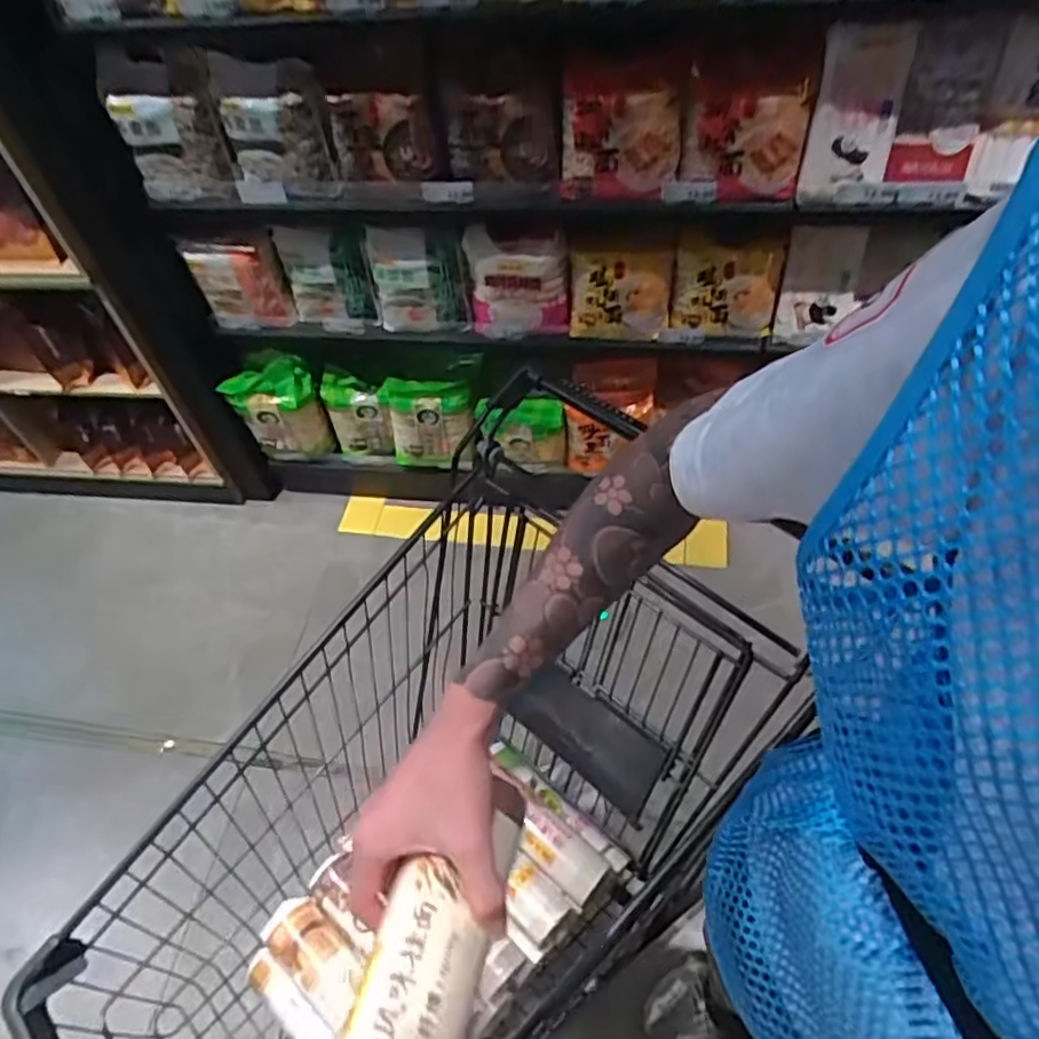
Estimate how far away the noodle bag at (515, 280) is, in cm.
134.0
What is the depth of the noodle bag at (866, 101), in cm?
101.8
